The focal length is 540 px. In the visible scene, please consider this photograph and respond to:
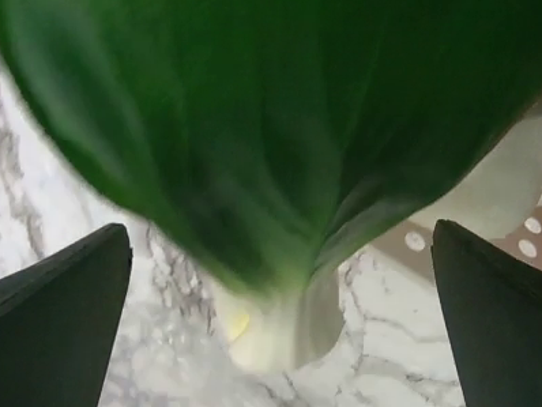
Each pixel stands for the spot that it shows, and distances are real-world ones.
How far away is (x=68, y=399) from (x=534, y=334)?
3.56 inches

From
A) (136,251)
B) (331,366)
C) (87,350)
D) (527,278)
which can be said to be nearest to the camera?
(527,278)

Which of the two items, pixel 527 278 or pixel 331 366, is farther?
pixel 331 366

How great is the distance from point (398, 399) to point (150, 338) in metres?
0.246

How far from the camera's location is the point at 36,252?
1.754 feet

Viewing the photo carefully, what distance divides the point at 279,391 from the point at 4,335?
0.408 meters

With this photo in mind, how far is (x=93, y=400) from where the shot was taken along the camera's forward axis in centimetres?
12.8

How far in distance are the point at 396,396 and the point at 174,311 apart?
0.198 meters

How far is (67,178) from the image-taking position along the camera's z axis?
432 mm

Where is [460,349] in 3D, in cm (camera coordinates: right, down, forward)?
(4.4, 3.4, 12.5)

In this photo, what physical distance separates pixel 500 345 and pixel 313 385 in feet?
1.183

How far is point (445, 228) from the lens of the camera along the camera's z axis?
13.7 cm

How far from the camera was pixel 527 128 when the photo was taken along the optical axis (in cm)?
14.9

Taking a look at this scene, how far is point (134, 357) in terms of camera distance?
0.570m

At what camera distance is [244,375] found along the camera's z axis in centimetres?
48.1

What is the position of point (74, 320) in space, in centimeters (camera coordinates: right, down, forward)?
(-4.1, 2.4, 11.6)

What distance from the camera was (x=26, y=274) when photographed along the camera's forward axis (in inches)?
4.35

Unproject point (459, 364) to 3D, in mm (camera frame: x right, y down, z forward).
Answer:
(45, 38, 127)

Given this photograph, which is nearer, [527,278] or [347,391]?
[527,278]

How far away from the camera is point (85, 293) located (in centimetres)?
12.1

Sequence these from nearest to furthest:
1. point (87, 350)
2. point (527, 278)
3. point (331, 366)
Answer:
point (527, 278), point (87, 350), point (331, 366)

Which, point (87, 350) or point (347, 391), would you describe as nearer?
point (87, 350)
